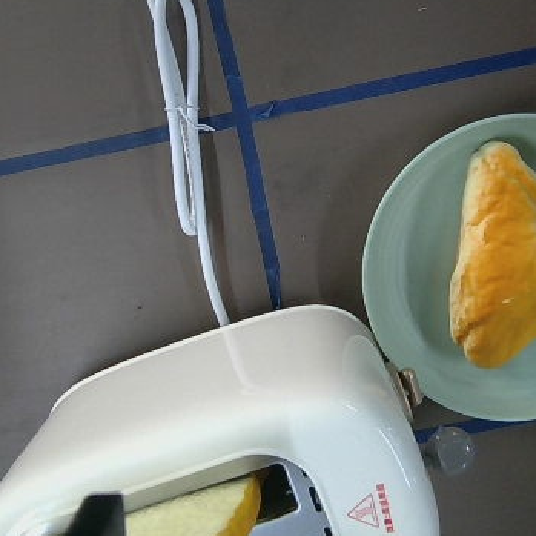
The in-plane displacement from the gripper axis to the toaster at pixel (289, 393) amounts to 1.0 centimeters left and 2.8 centimeters down.
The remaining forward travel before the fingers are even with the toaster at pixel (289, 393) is 17.6 centimeters.
